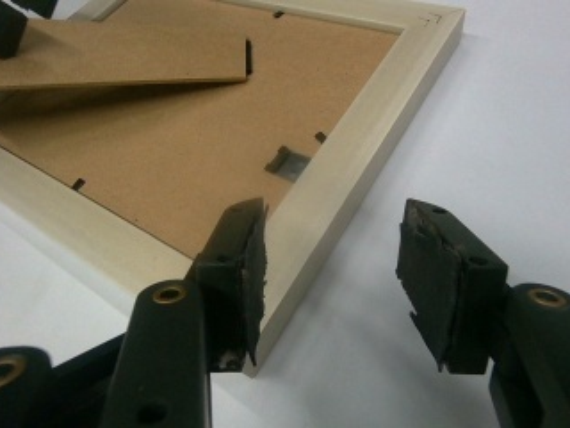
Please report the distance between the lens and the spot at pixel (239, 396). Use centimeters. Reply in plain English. Looking through the camera, the spot at pixel (239, 396) is about 14.0 centimeters away.
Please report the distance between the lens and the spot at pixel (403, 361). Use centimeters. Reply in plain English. Looking through the camera, the spot at pixel (403, 361) is about 13.5 centimeters away.
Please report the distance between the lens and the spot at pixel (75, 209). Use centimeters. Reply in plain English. Looking through the camera, the spot at pixel (75, 209) is about 18.5 centimeters away.
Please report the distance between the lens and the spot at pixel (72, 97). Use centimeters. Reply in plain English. Looking through the camera, the spot at pixel (72, 97) is about 24.2 centimeters away.
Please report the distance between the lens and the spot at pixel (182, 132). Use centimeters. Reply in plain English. Looking through the camera, the spot at pixel (182, 132) is about 20.8 centimeters away.
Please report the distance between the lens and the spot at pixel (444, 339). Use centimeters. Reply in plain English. Looking through the camera, the spot at pixel (444, 339) is about 7.6 centimeters away.
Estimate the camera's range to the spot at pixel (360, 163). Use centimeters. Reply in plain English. The picture puts the spot at pixel (360, 163) at a depth of 16.7 centimeters.
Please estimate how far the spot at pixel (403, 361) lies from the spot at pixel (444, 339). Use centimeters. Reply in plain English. The spot at pixel (403, 361) and the spot at pixel (444, 339) are 6.6 centimeters apart.
